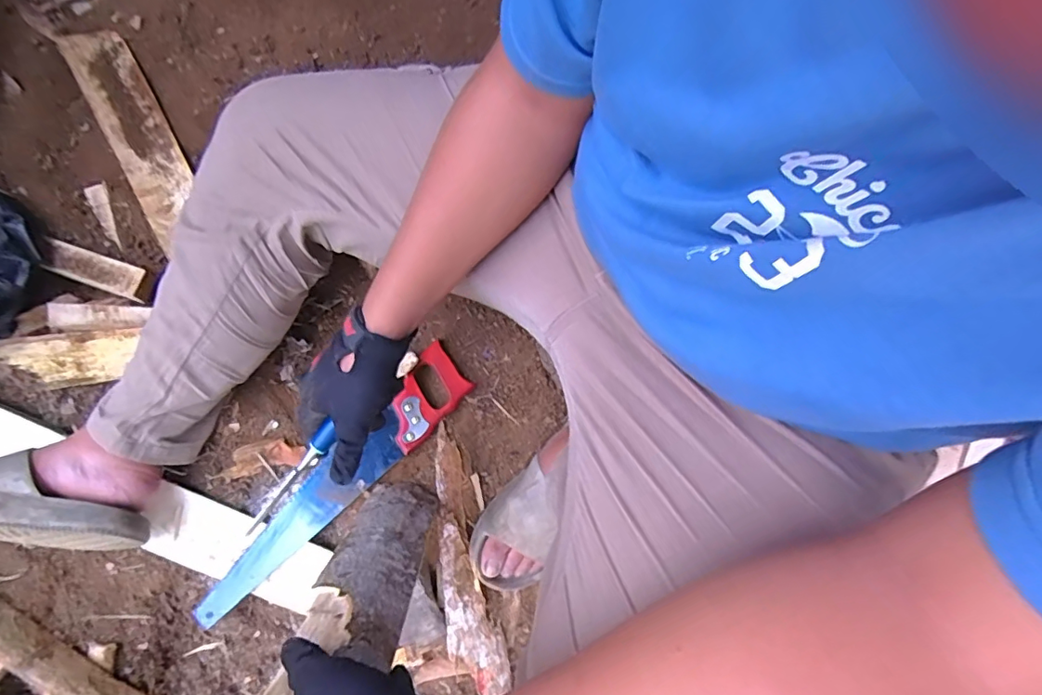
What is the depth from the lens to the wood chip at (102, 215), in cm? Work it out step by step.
Edges: (100, 182), (120, 251)
True size across the line of sight ≈ 10.5 cm
Size in pixels = √((120 − 100)² + (251 − 182)²) = 72 px
Focal length ≈ 520 px
Distance from the camera = focal length × true size / size in pixels = 520 × 10.5 / 72 = 75.8 cm
